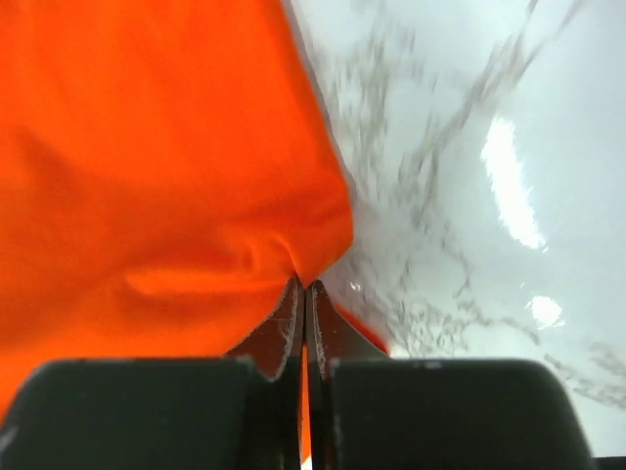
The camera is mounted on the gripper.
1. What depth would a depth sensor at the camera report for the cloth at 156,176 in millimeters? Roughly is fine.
171 mm.
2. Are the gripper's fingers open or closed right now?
The gripper looks closed, with its fingertips together.
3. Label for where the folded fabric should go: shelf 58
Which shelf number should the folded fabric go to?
Shelf 58
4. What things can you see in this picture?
I can see a bright orange-red cloth, a white marbled surface with grey veins, and a dark gripper.
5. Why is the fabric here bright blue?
The fabric isn't blue; it is bright orange-red.
